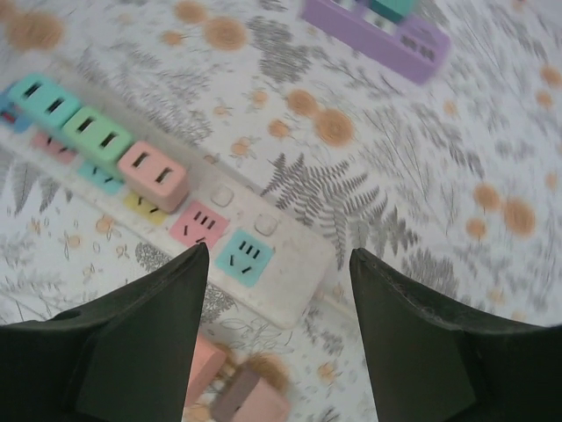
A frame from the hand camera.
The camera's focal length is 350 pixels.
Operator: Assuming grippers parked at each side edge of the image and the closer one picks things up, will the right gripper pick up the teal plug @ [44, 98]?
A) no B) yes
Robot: A
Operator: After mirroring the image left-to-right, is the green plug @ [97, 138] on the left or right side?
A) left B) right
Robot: B
